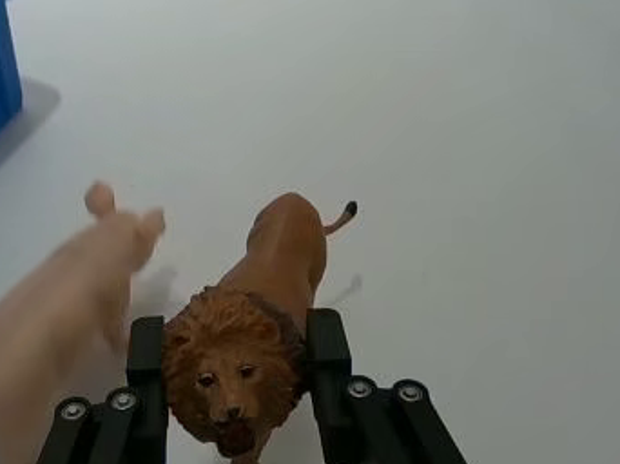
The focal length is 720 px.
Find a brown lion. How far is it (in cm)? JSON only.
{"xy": [278, 249], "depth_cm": 18.2}
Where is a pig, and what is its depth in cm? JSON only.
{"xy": [46, 327], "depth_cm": 19.9}
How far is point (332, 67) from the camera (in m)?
0.375
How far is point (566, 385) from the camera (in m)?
0.234
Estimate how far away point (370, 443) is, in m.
0.134
